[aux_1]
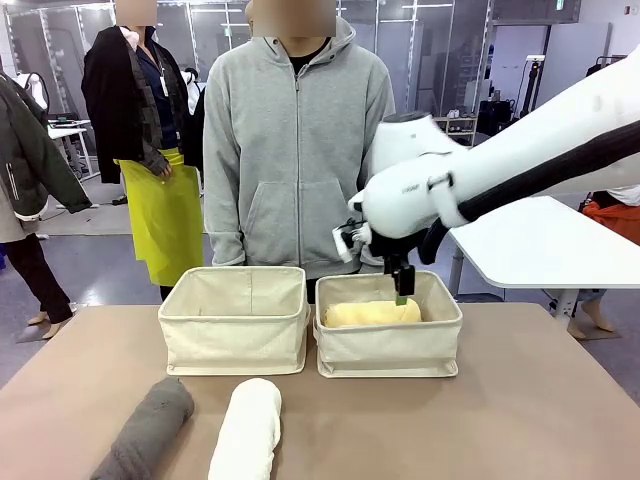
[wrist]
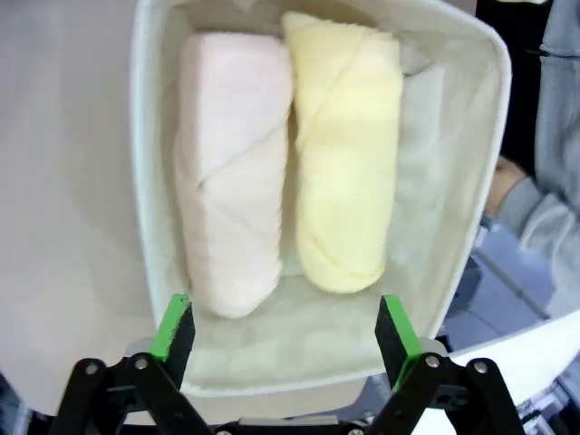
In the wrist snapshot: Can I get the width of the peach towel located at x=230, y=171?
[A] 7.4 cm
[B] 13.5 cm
A
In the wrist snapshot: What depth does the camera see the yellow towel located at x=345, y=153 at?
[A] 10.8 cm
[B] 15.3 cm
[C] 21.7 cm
C
